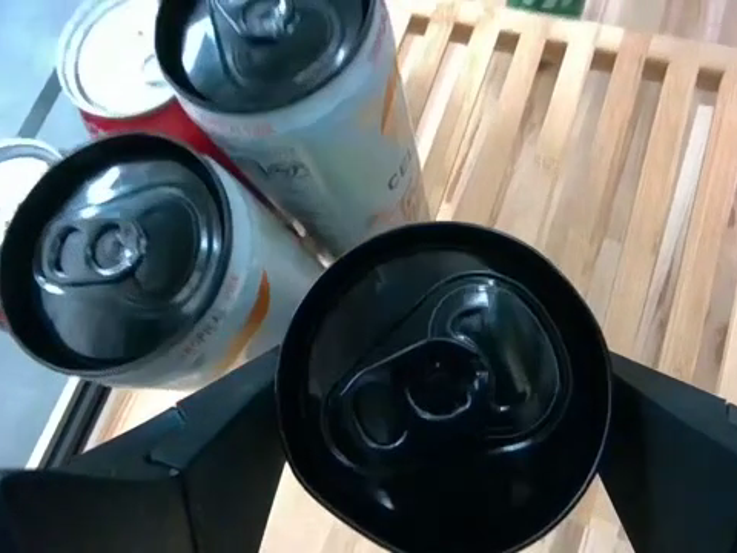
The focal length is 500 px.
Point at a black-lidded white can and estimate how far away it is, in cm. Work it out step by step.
Location: (155, 274)
Edges: (88, 378), (214, 163)
Apparent size = sqrt((214 - 88)^2 + (378 - 163)^2) = 249 px
Physical size: about 4.9 cm
Distance = focal length * physical size / apparent size = 500 * 4.9 / 249 = 9.8 cm
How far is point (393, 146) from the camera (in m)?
0.144
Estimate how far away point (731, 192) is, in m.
0.242
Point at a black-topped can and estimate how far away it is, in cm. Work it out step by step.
Location: (446, 370)
Edges: (277, 387), (610, 387)
Apparent size = 610 - 277 = 333 px
Physical size: about 5.7 cm
Distance = focal length * physical size / apparent size = 500 * 5.7 / 333 = 8.6 cm
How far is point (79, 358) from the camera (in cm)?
10.0
